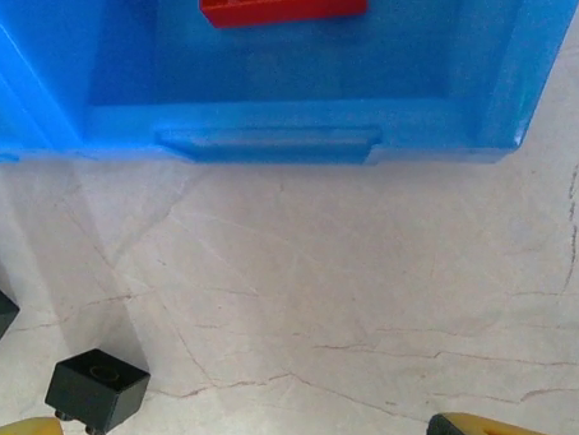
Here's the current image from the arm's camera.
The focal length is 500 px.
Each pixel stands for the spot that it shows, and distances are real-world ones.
Estimate the distance that separates the point at [455, 135] and the point at [501, 392]. Tell me briefly.
About 10.9 cm, straight-line.
Estimate the distance that separates the point at [311, 177] and the point at [86, 172]. Tell me briefly.
About 10.8 cm, straight-line.
Estimate the distance that separates the point at [239, 70] and the point at [528, 176]. Tell me briefly.
About 12.4 cm, straight-line.
In this picture, how far from the camera is the point at [455, 135]? Tell me briefly.
Roughly 15.4 cm from the viewpoint.
Along the viewing direction, how far away is the point at [239, 70]? Tell me briefly.
Estimated at 22.1 cm.
In terms of distance to the camera, which is greater: the point at [528, 176] or the point at [86, 172]? Tell me briefly.
I think the point at [86, 172].
Tell me the distance from the viewpoint to the point at [311, 177]. Tell me briefly.
Close to 21.7 cm.
